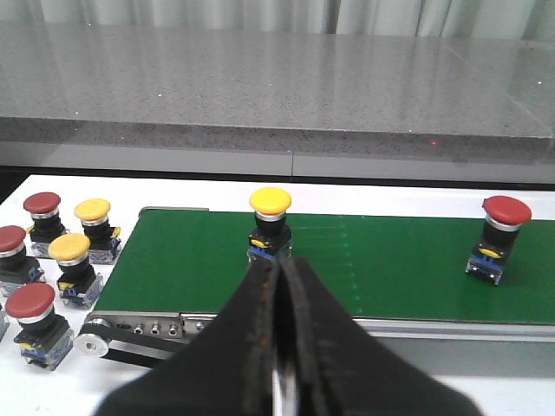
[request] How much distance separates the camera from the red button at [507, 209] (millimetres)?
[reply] ~373 mm
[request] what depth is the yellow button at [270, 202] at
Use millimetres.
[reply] ~387 mm
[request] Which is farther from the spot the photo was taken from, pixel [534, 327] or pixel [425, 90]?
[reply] Pixel [425, 90]
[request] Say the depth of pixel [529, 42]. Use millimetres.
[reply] ~1139 mm
